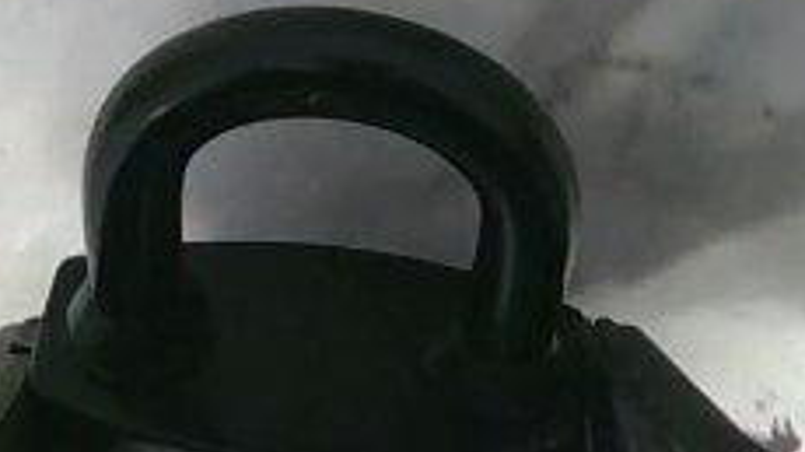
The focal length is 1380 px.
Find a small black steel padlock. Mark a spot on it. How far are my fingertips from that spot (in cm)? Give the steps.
Where the fingertips would meet: pixel (345, 362), depth: about 14.9 cm
Small black steel padlock: pixel (306, 383), depth: about 12.8 cm
Forward = object depth - fingertip depth = 12.8 - 14.9 = -2.1 cm
Right of the fingertips: about -0.3 cm
Down from the fingertips: about -0.1 cm
Total distance = sqrt(forward^2 + right^2 + down^2) = sqrt((-2.1)^2 + (-0.3)^2 + (-0.1)^2) = 2.1 cm
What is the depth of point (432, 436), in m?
0.124
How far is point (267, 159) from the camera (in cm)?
14.8
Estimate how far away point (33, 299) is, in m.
0.180
